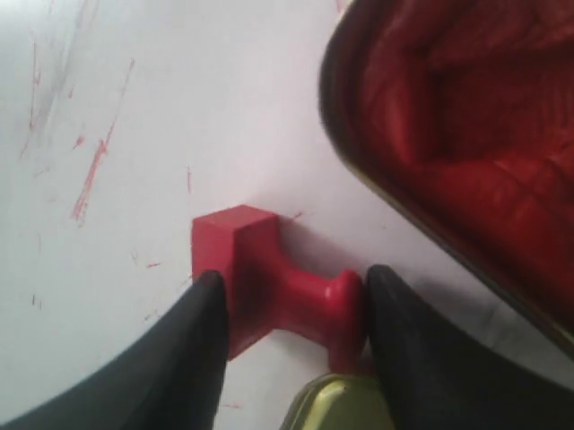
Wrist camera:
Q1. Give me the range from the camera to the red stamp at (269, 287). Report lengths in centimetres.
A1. 11.8

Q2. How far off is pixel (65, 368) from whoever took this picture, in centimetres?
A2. 20.8

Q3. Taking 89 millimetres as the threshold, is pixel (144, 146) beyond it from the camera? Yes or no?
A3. Yes

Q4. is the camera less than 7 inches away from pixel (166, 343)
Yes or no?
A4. Yes

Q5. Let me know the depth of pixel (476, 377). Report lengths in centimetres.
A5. 6.4

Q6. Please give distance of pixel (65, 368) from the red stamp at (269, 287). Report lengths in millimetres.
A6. 144

